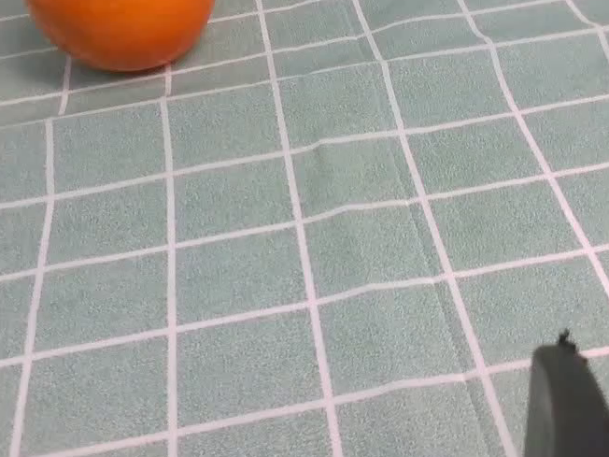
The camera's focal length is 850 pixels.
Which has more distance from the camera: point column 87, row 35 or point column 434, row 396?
point column 87, row 35
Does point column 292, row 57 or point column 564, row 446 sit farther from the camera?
point column 292, row 57
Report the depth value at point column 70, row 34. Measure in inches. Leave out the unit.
14.3
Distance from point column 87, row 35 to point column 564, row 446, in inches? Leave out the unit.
12.4
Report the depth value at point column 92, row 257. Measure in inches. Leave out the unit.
12.3
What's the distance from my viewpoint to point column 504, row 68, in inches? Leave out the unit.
14.0
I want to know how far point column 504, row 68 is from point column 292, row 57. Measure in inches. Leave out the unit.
3.8
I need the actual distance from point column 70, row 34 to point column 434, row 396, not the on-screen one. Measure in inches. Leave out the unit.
8.8
